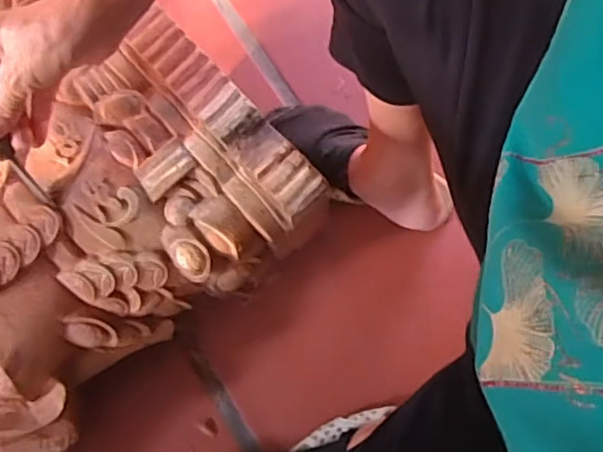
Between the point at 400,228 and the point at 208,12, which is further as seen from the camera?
the point at 208,12

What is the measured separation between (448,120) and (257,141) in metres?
0.166

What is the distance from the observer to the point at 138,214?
0.509 metres

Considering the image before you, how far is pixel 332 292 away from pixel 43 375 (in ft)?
0.980

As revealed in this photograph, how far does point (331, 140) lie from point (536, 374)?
44.0 cm

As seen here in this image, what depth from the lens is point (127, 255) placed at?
1.681 ft

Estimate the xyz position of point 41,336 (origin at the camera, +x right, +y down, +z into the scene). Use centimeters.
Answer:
(-21.5, 9.1, 51.8)

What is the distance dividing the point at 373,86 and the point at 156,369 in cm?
38.5

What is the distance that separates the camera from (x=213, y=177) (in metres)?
0.511

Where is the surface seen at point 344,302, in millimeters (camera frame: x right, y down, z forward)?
(48, 83, 679)

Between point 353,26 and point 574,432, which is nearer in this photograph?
point 574,432

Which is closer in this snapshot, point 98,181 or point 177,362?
point 98,181

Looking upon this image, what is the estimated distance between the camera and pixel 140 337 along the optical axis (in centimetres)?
57.4

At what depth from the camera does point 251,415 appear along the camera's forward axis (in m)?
0.660

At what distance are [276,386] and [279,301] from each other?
0.292ft

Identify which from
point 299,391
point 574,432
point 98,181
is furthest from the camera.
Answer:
point 299,391

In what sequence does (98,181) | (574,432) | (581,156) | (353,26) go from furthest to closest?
(98,181)
(353,26)
(581,156)
(574,432)

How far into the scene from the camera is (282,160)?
49.9cm

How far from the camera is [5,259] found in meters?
0.499

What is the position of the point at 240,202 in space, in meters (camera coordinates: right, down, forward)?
(-0.051, -0.020, 0.511)

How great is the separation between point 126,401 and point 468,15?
1.735 feet

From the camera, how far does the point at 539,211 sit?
1.034 ft

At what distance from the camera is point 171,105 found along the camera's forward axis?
520 millimetres
